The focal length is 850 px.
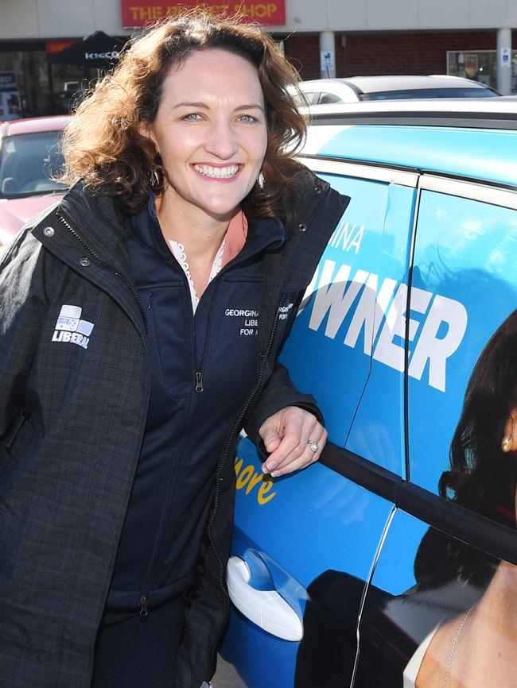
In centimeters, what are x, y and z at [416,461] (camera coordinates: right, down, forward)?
(27, 20, 144)

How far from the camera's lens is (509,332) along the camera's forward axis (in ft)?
4.35

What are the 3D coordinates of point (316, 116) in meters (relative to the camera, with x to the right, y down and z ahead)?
(0.16, -0.63, 2.35)

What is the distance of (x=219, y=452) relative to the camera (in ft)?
5.96

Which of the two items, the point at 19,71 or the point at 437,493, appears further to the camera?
the point at 19,71

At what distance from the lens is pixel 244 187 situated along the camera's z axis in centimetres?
186

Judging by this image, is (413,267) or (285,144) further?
(285,144)

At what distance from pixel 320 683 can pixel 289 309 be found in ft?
2.46

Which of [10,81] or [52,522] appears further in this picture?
[10,81]

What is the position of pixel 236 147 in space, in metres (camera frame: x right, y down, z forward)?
(-0.05, -0.42, 1.83)

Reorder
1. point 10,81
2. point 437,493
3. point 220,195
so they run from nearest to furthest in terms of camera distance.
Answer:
point 437,493 < point 220,195 < point 10,81

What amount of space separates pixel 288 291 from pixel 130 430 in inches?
18.0

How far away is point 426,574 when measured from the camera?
1.34 metres

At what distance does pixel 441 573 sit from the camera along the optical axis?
1312mm

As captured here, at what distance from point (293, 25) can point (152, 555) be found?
18823 mm

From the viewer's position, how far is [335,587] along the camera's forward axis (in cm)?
150

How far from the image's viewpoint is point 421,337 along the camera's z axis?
4.88ft

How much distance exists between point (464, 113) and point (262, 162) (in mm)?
557

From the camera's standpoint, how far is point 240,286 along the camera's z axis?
1.82 metres

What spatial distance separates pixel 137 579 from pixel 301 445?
481mm

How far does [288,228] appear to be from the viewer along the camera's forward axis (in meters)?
1.90

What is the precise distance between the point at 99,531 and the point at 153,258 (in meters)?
0.55

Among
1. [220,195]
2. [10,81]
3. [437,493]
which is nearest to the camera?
[437,493]
